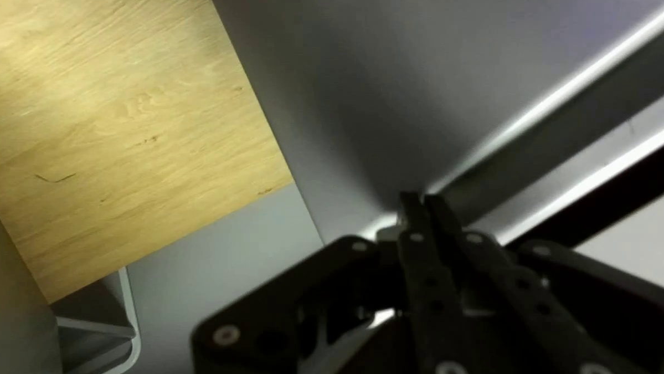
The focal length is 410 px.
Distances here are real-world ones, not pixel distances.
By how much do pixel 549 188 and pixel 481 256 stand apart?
4.7 cm

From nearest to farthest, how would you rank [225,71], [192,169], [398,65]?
1. [398,65]
2. [225,71]
3. [192,169]

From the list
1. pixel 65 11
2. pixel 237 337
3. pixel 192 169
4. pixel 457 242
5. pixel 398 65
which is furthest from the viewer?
pixel 192 169

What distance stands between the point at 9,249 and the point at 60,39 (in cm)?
35.3

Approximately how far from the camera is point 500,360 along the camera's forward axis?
0.083 m

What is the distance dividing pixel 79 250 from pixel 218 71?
0.407m

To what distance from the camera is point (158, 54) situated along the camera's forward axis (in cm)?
45.9

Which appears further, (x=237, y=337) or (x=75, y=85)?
(x=75, y=85)

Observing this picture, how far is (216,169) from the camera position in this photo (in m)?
0.657

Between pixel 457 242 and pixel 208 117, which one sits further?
pixel 208 117

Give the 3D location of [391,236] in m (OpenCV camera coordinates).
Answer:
(0.022, 0.019, 0.152)

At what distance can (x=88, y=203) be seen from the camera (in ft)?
1.966

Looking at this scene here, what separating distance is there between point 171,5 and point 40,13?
0.115 metres

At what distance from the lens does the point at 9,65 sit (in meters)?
0.406

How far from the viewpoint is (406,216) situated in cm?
14.6

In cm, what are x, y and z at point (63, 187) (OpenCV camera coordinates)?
(-36.2, 0.0, 55.7)

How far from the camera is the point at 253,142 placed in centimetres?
63.8

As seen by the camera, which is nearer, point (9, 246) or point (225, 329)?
point (225, 329)

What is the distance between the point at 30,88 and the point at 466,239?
484 mm

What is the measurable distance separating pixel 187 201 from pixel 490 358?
67.2 cm

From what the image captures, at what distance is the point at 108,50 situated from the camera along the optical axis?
0.434 m

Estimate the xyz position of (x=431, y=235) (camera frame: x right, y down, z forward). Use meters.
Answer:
(0.031, 0.015, 0.127)

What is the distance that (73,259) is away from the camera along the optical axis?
0.687 m
